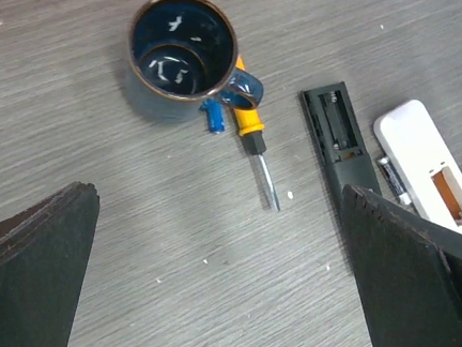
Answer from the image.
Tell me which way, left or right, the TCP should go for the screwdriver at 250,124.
Right

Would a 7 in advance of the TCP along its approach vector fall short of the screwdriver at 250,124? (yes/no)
No

